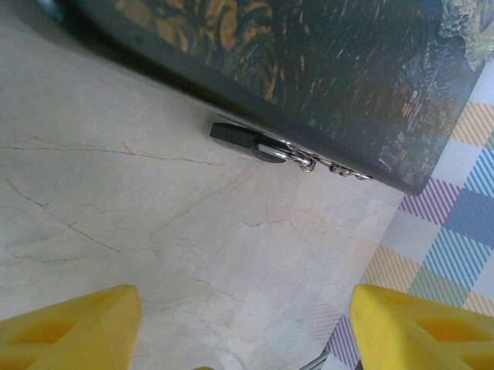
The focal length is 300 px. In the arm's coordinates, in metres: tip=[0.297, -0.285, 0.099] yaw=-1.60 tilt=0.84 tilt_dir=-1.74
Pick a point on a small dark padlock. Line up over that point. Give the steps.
Small dark padlock: at (235, 136)
Where the gripper would land: (114, 202)
Gap right in the picture ≈ 0.051 m
Gap up in the picture ≈ 0.024 m
Picture right, in the arm's axes = (cos(yaw), sin(yaw)) = (cos(-1.60), sin(-1.60)) = (-0.029, -1.000)
Picture up, in the arm's axes = (-sin(yaw), cos(yaw)) = (1.000, -0.029)
Move = gap right * picture right + gap up * picture up = 0.051 * (-0.029, -1.000) + 0.024 * (1.000, -0.029) = (0.023, -0.052) m
Goal = tip + move = (0.297, -0.285) + (0.023, -0.052) = (0.320, -0.337) m
Distance to move = sqrt(0.023^2 + (-0.052)^2) = 0.057 m
Lined up before the move (within 0.02 m)? 0.057 >= 0.02, so no
